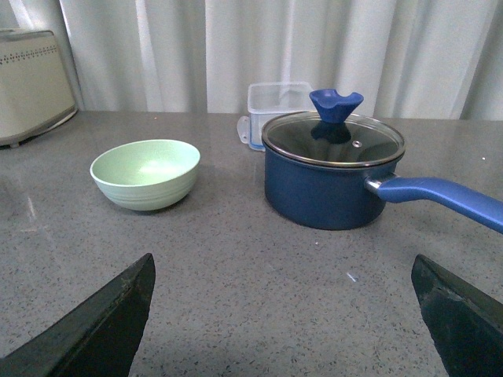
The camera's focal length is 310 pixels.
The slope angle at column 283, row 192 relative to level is 87°.
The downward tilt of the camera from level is 30°.
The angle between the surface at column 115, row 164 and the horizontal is 67°.
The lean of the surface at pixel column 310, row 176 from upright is 5°.
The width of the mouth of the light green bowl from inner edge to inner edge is 125 mm.
